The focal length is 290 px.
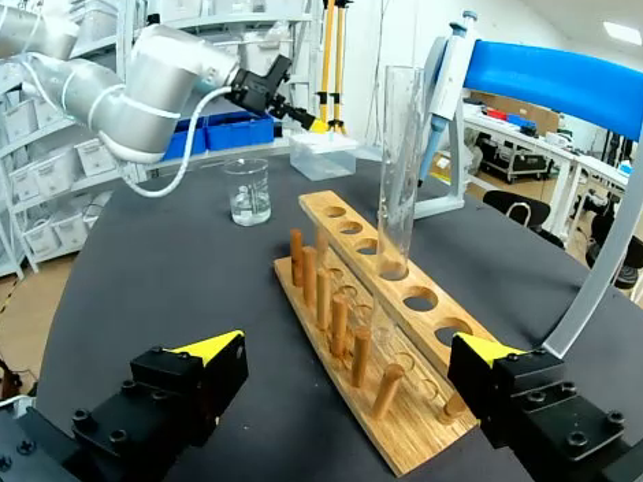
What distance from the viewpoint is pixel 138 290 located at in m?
0.288

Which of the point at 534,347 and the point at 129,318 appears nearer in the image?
the point at 534,347

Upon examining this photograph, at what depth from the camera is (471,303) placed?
0.870 ft

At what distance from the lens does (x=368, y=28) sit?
6.587ft

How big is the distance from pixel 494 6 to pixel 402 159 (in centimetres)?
412.7

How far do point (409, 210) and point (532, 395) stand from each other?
0.378 ft

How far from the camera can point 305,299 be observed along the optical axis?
0.254 metres

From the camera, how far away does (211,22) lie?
121.1 cm

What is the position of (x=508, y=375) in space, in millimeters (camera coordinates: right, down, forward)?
(51, 39, 62)

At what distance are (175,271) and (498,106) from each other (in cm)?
337.2

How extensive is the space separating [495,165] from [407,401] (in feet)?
10.982

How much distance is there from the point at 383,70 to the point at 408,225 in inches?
105.71

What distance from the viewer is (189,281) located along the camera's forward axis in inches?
12.02

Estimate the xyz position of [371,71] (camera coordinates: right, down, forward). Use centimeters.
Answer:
(41.7, -151.9, 224.8)

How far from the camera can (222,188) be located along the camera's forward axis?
52.9 cm

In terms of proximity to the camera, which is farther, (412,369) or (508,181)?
(508,181)

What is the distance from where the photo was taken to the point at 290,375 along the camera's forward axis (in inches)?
8.26

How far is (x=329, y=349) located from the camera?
21.6 cm

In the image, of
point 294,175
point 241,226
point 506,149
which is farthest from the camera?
point 506,149

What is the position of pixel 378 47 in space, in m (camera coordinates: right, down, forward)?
(0.469, -1.743, 2.139)

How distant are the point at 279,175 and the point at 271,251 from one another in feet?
0.868

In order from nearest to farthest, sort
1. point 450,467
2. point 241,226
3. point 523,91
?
point 450,467 → point 523,91 → point 241,226
